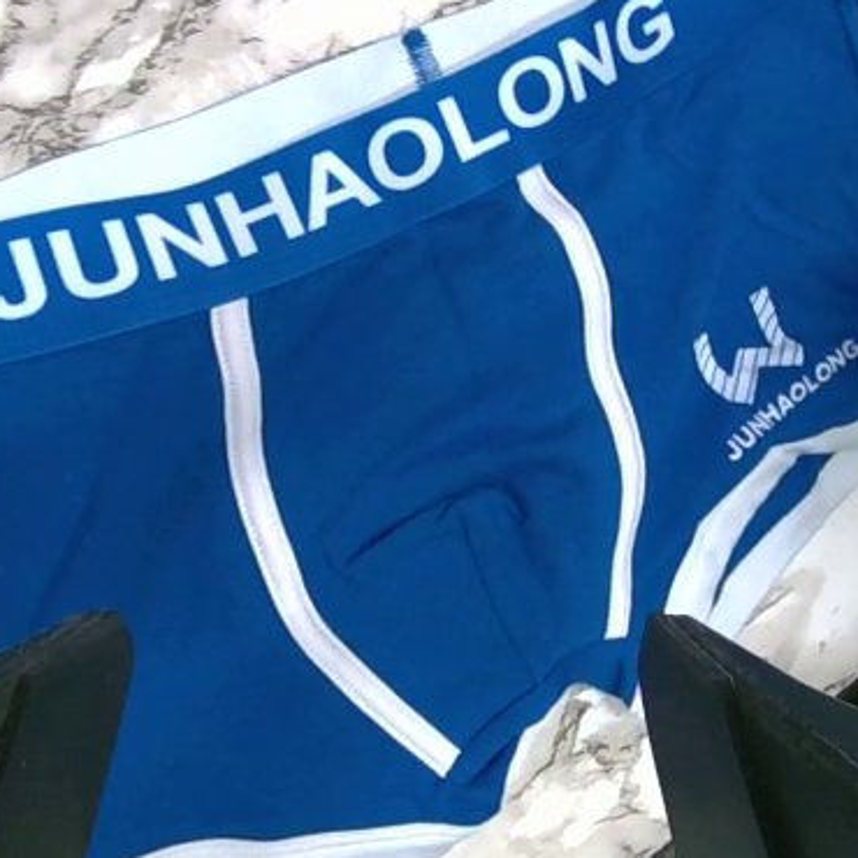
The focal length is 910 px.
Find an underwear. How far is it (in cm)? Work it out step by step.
Location: (418, 365)
Endpoints: (263, 89), (506, 781)
Apparent size = √((506 − 263)² + (781 − 89)²) = 733 px
Physical size ≈ 20.2 cm
Depth = focal length × physical size ÷ apparent size = 910 × 20.2 ÷ 733 = 25.1 cm
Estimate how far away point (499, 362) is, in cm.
25.5
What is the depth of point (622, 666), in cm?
29.3
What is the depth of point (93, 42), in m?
0.206
